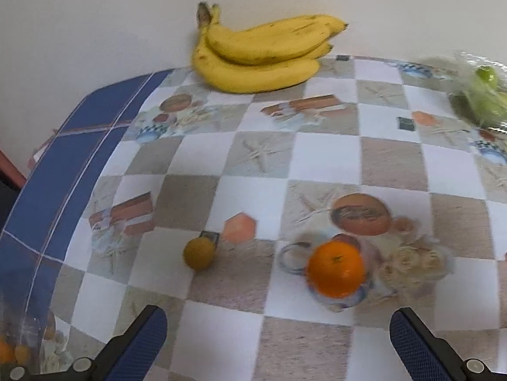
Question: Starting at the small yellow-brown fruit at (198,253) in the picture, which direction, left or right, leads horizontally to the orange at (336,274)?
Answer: right

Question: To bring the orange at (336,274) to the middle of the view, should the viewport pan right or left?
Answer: right

